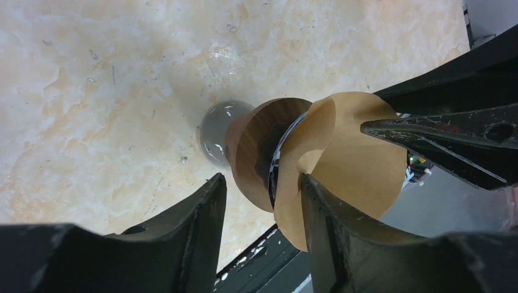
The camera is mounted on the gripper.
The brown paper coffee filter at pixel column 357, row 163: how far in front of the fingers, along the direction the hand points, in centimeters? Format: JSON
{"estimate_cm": 3}

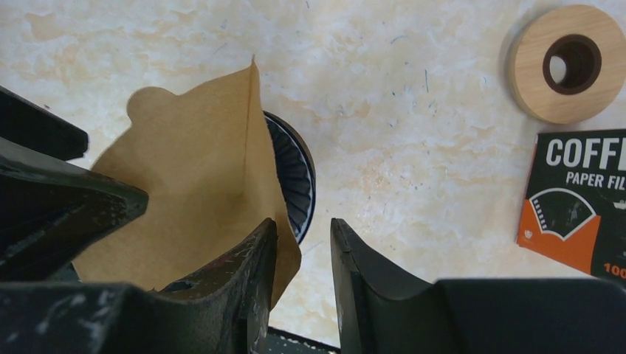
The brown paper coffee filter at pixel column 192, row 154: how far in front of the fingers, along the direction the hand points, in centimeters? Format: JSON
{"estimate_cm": 2}

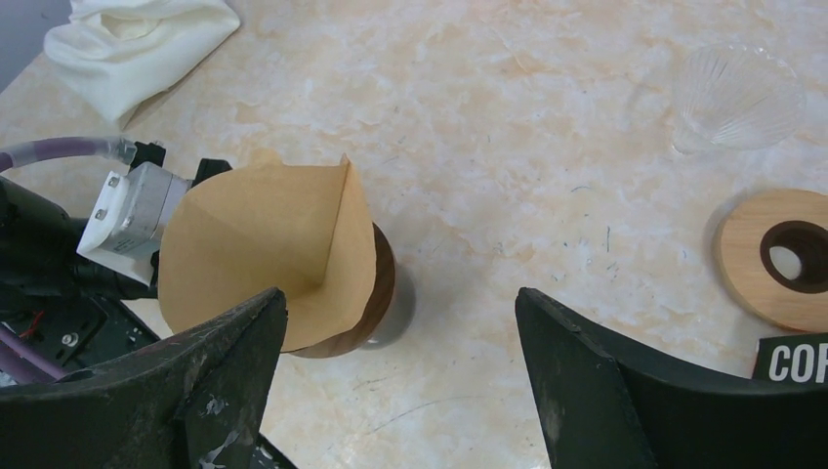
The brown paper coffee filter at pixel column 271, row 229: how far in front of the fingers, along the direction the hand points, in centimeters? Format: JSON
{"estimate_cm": 6}

